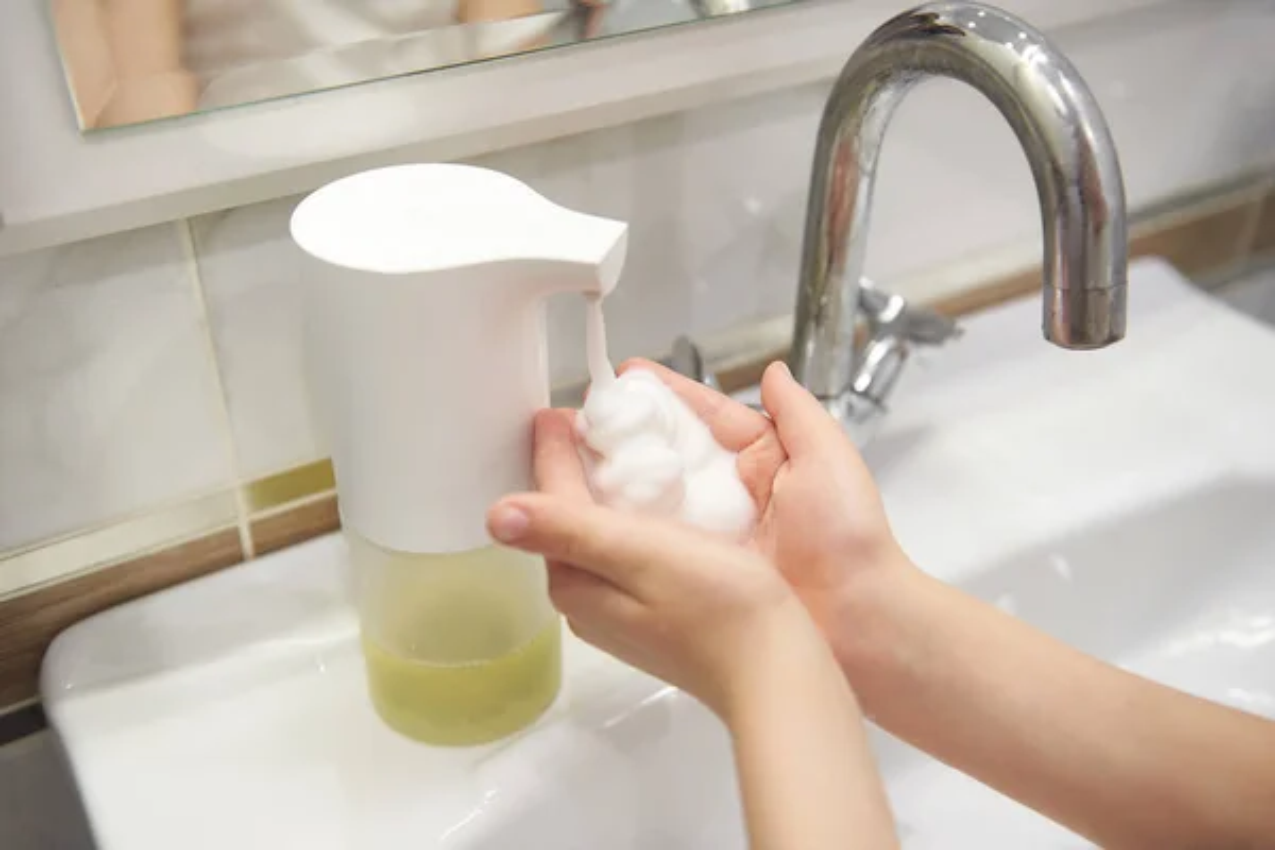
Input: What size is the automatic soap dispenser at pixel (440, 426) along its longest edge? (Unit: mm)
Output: Somewhere around 185 mm.
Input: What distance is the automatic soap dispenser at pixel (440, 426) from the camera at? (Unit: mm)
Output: 604 mm, roughly.
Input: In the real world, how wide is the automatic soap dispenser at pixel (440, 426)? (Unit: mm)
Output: I'd estimate 67 mm.
